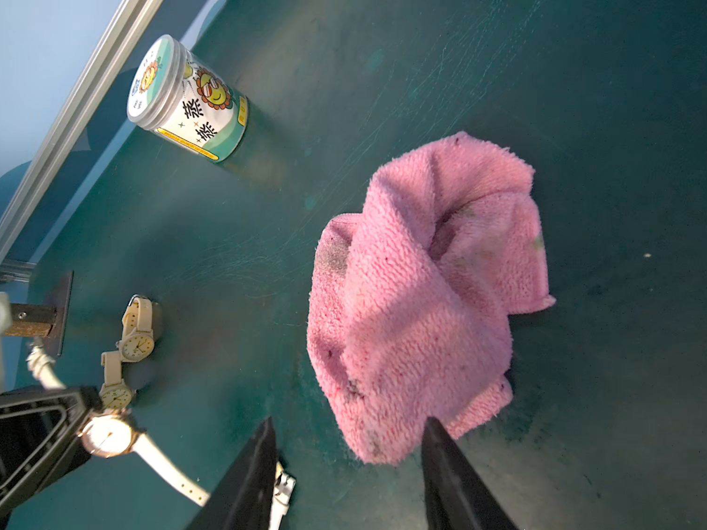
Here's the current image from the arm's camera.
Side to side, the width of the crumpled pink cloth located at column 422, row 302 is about 12.9 centimetres.
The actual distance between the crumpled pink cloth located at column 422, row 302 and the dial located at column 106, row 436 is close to 20.8 centimetres.
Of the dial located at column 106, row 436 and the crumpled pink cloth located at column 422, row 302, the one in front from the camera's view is the crumpled pink cloth.
